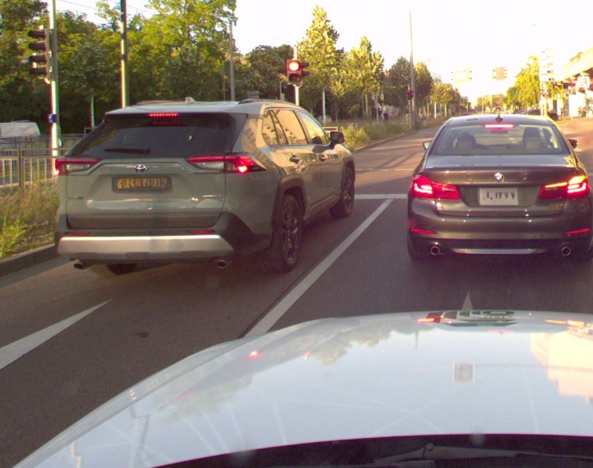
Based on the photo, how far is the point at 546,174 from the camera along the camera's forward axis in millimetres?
4221

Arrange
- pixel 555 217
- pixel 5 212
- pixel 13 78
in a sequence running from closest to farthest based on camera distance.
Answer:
1. pixel 555 217
2. pixel 5 212
3. pixel 13 78

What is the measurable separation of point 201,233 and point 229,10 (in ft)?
248

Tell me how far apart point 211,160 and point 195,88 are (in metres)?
35.6

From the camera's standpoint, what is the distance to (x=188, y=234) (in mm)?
4919

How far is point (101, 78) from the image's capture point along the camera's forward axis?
3055 centimetres

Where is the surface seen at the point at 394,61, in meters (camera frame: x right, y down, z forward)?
(8.80, -15.71, 49.47)

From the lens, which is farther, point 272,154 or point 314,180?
point 314,180

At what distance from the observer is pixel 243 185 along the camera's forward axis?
192 inches

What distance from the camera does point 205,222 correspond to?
4.86 meters

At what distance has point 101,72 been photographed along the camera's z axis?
31286 millimetres

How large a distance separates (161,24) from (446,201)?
224 feet

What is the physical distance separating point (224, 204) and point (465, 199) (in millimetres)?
1988

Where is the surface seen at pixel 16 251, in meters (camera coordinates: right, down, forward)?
(-2.80, 0.07, 7.07)

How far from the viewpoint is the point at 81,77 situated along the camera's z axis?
1180 inches

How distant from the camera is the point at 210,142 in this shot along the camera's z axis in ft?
16.1

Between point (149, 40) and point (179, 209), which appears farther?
point (149, 40)

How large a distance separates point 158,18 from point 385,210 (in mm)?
71567

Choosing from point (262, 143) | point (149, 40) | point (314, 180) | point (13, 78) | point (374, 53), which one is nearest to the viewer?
point (262, 143)

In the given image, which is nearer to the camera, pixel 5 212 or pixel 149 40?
pixel 5 212

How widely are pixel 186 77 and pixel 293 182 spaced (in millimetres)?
35624

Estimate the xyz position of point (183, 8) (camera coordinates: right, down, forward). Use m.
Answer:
(-13.44, -26.48, 67.49)

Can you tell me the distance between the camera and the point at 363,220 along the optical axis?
771 centimetres
